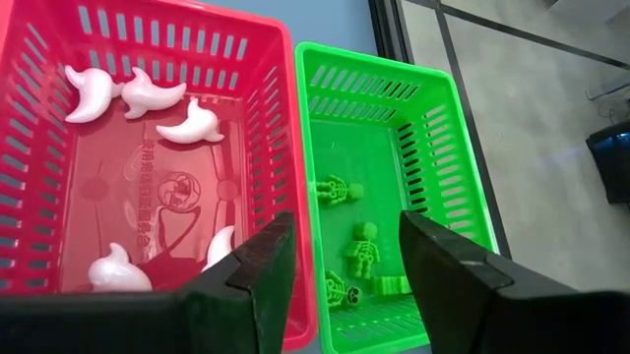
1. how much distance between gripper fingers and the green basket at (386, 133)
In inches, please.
6 inches
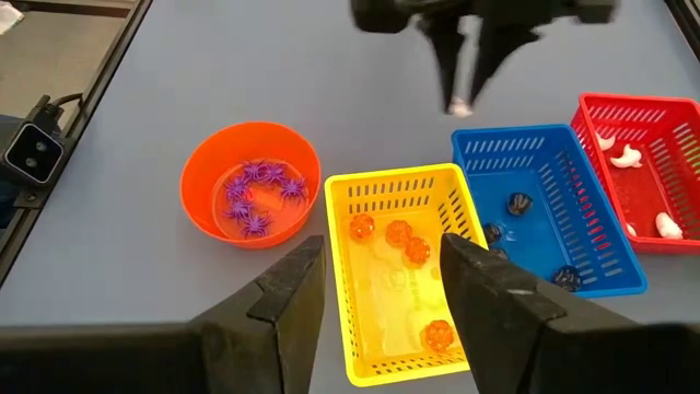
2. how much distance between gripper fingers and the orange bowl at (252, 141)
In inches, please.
10 inches
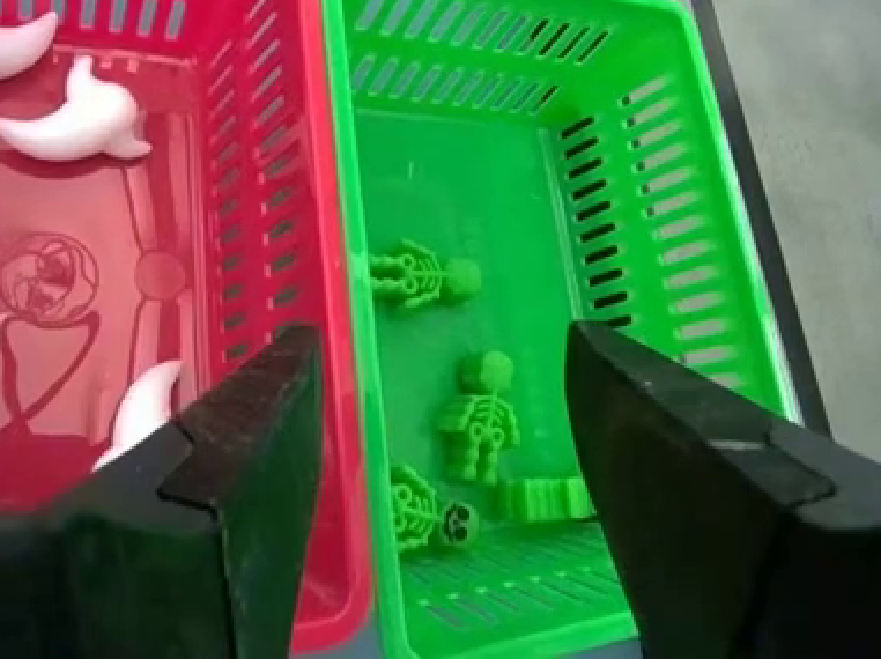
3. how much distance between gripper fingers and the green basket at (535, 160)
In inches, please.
6 inches
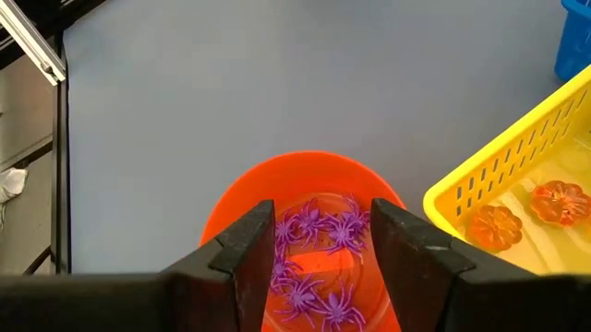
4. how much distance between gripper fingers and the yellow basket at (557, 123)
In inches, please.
5 inches
